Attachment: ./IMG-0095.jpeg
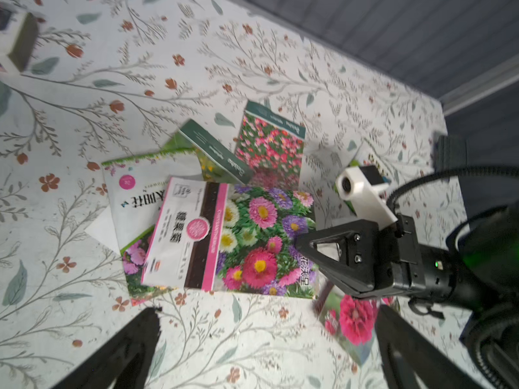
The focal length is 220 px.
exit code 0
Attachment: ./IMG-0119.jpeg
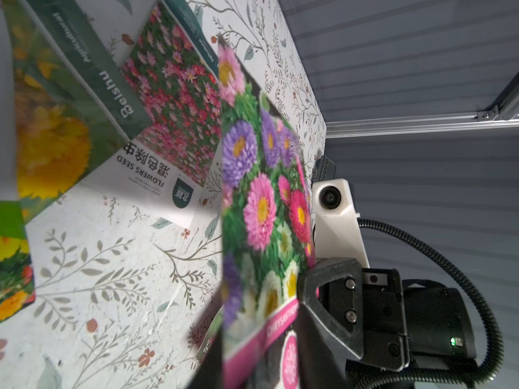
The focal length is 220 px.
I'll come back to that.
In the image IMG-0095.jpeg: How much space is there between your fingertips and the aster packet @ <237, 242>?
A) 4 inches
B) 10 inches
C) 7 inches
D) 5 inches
D)
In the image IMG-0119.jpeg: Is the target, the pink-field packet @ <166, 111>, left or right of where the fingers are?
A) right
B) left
B)
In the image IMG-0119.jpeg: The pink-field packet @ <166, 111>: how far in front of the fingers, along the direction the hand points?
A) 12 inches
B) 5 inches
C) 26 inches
B)
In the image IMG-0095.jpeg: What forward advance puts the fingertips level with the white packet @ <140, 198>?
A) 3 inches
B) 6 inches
B)
